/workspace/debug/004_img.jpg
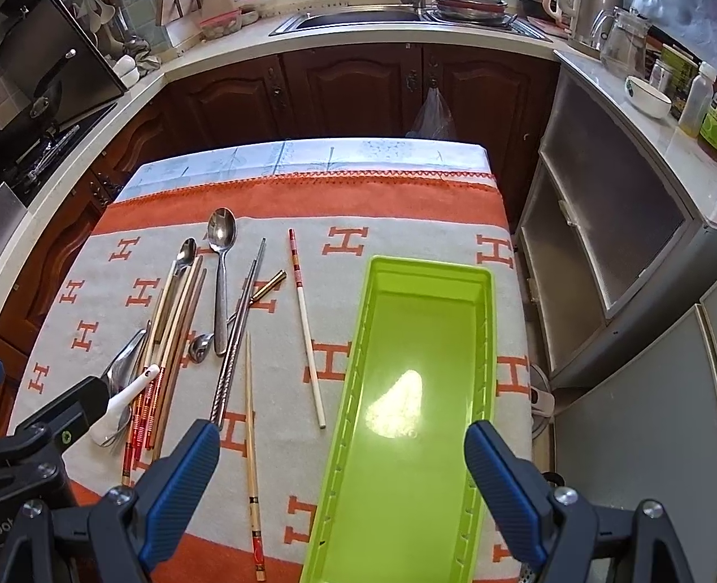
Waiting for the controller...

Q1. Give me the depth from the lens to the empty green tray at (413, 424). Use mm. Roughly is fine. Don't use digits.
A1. two hundred seventy-five millimetres

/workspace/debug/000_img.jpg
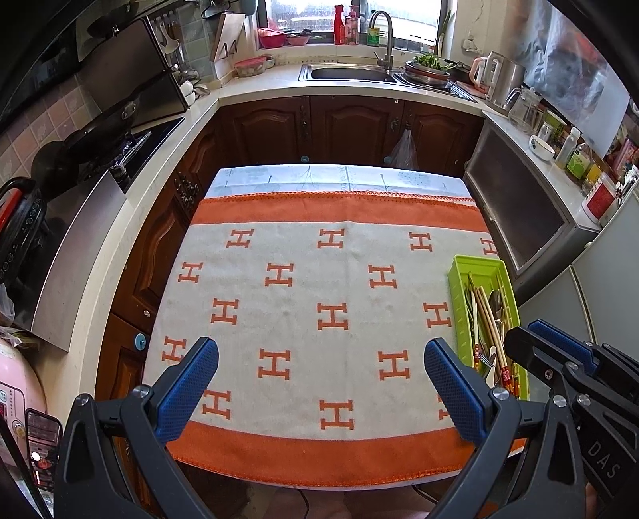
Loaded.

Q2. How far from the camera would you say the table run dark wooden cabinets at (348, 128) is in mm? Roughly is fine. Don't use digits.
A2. eight hundred sixty-three millimetres

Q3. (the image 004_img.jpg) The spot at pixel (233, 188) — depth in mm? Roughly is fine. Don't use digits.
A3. four hundred eighty-three millimetres

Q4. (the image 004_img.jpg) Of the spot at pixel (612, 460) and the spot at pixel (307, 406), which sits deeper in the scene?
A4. the spot at pixel (612, 460)

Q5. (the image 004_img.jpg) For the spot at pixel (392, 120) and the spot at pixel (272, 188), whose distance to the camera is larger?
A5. the spot at pixel (392, 120)

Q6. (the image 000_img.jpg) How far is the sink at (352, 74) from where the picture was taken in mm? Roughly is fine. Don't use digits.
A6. nine hundred seventeen millimetres

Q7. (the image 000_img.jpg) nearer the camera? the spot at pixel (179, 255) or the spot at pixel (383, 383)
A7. the spot at pixel (383, 383)

